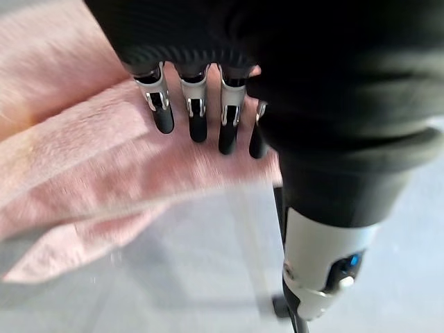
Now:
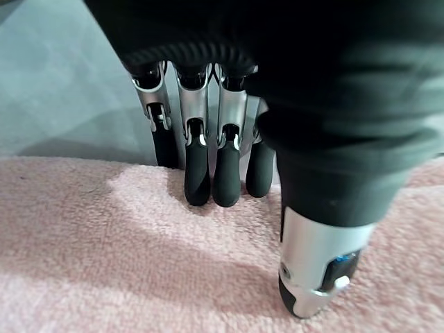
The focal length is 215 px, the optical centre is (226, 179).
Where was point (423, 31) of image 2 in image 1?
on the gripper
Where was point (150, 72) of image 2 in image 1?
on the gripper
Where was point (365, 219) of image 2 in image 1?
on the gripper
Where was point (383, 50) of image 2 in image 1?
on the gripper
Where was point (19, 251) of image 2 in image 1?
out of view
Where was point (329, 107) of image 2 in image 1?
on the gripper
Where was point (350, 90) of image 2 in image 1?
on the gripper
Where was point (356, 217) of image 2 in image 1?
on the gripper
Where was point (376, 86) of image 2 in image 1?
on the gripper
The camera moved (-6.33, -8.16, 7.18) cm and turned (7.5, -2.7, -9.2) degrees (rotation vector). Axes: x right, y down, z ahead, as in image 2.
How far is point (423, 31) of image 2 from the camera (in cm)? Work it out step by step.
Match in image 1: it moves with the camera, so can't triangulate
Depth by eye ≈ 3.6 cm
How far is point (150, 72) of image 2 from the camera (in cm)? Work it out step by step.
Match in image 1: it moves with the camera, so can't triangulate
Depth by eye ≈ 10.9 cm
